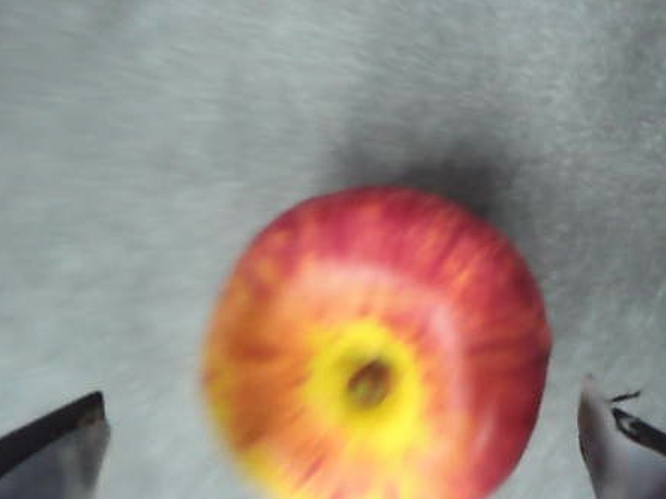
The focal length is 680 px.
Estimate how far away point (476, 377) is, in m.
0.12
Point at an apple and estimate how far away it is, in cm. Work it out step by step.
Location: (377, 344)
Edges: (211, 321), (538, 403)
Span in the image = √((538 − 211)² + (403 − 321)²) = 337 px
Physical span ≈ 6.6 cm
Depth = focal length × physical span / span in the image = 680 × 6.6 / 337 = 13.3 cm
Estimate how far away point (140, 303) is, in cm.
20.3
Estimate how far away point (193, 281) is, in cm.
20.1
